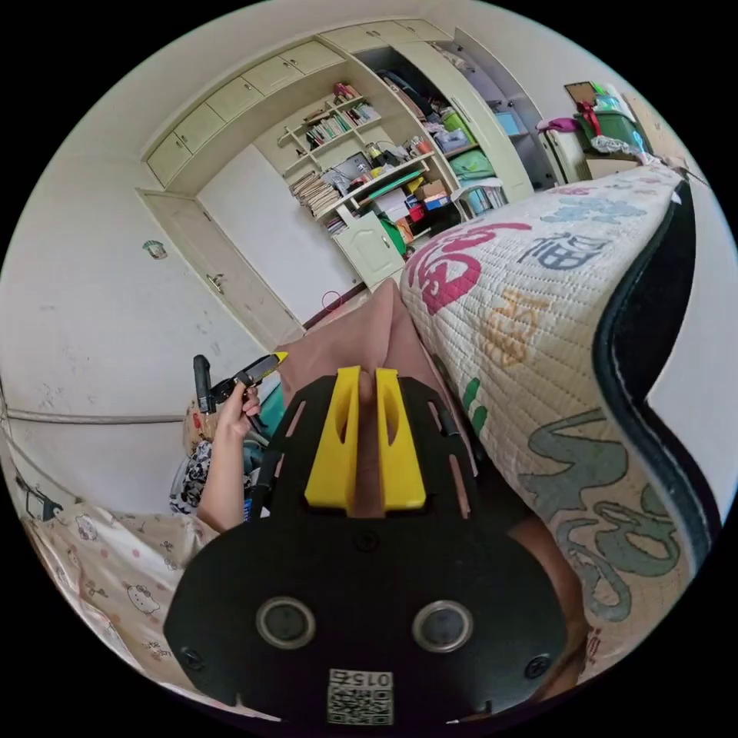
the spot at (370, 252) depth value - 2.44 m
distant one of the spot at (297, 562), the spot at (407, 210) - the spot at (407, 210)
real distance the spot at (407, 210) to the spot at (308, 260) - 1.50 m
the spot at (371, 239) depth (from camera) - 2.35 m
the spot at (309, 253) depth (from camera) - 2.65 m
the spot at (360, 249) depth - 2.41 m
